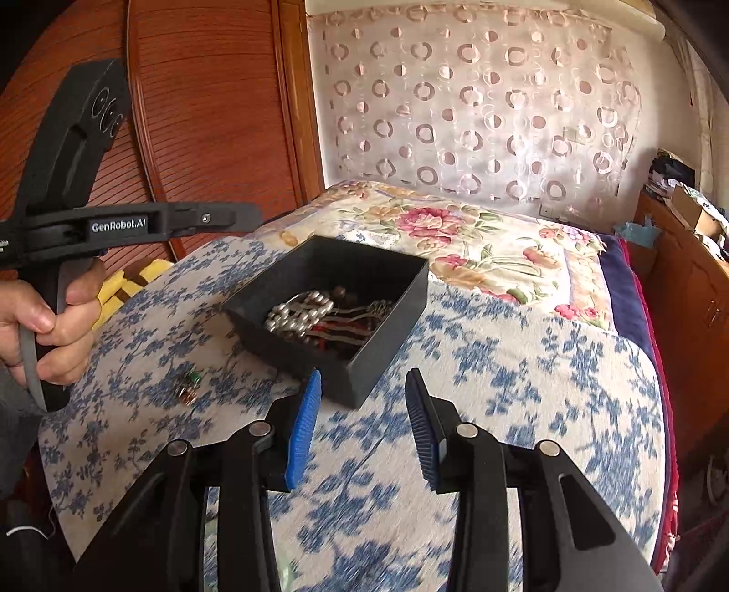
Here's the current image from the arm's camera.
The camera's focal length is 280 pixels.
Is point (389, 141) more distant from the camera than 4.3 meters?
No.
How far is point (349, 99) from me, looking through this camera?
1.71 meters.
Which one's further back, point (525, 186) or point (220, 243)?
Point (525, 186).
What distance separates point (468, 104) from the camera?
1.39 meters.
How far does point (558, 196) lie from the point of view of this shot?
1.45 meters.
